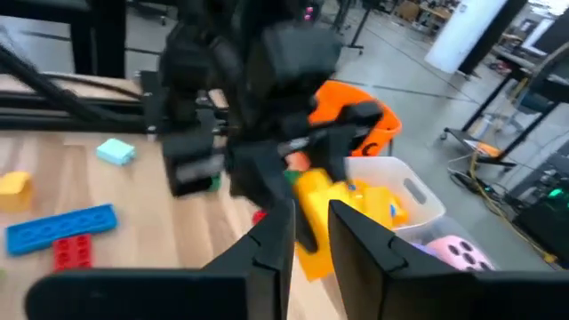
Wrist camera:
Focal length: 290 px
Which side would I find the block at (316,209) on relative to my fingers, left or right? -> I'm going with right.
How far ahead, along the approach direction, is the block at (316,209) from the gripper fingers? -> Something like 7.7 cm.
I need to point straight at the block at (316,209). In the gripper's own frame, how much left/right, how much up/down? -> You'd move 1.1 cm right and 4.4 cm down.
